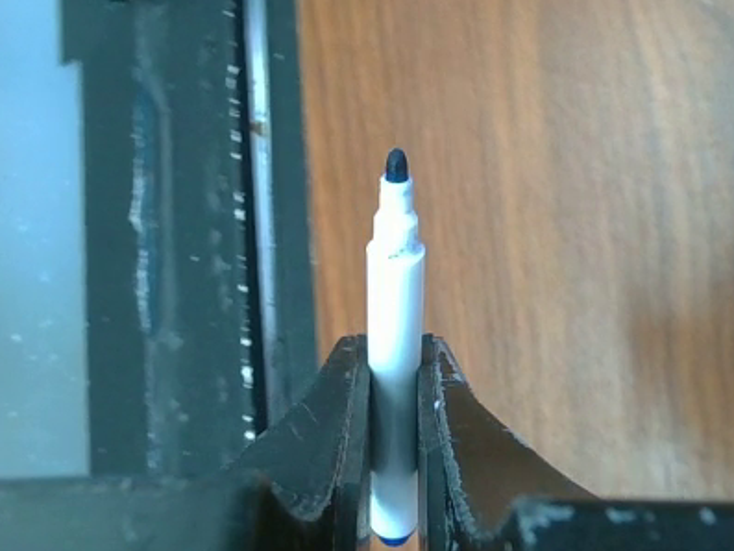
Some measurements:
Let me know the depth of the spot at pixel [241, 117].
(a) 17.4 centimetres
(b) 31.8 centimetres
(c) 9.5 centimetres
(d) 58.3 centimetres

(b)

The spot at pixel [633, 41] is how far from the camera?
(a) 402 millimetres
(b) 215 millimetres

(b)

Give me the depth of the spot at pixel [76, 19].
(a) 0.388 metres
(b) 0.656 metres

(a)

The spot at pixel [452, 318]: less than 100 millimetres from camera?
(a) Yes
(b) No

(b)

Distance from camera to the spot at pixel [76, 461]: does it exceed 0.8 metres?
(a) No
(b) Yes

(a)

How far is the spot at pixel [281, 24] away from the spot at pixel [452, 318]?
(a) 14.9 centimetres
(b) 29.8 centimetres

(a)

